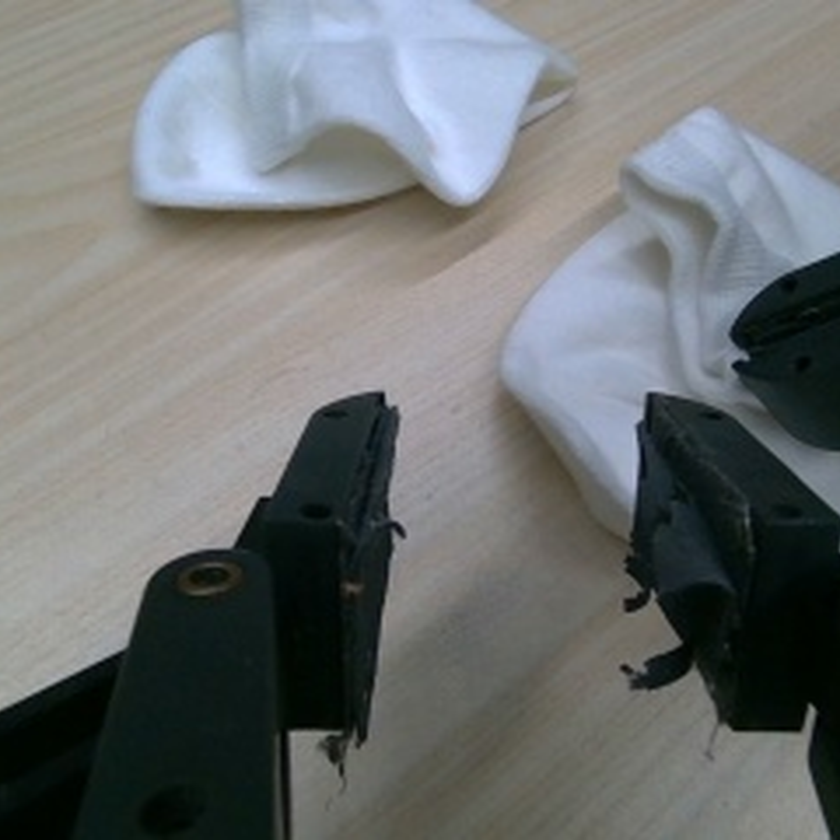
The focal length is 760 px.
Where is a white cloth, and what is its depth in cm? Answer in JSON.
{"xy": [330, 103], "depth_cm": 15.5}
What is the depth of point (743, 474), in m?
0.071
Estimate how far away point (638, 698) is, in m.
0.121
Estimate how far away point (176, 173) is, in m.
0.165
